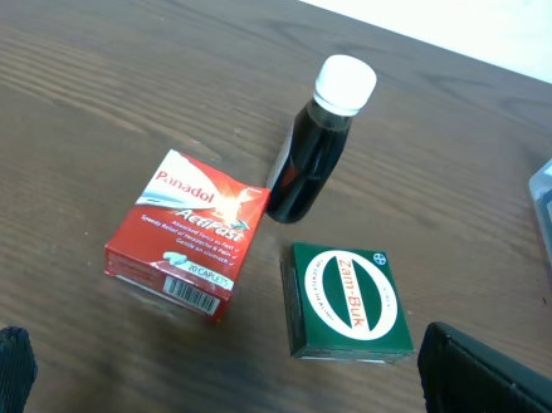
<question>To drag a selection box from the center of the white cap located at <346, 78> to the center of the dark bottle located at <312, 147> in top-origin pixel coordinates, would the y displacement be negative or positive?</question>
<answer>Positive.</answer>
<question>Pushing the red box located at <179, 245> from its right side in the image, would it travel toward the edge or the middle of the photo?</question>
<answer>The edge.</answer>
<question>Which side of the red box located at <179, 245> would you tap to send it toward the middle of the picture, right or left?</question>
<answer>Left.</answer>
